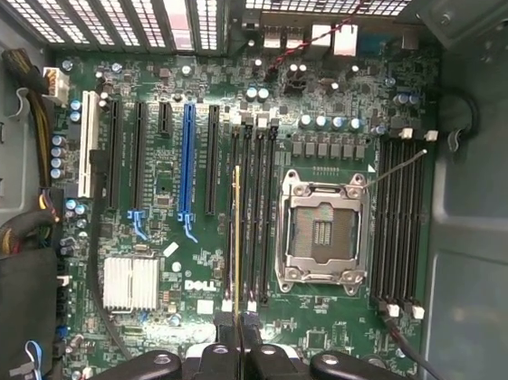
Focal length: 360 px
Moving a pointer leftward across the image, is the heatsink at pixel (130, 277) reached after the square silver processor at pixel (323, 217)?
yes

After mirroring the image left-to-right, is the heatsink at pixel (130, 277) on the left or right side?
right

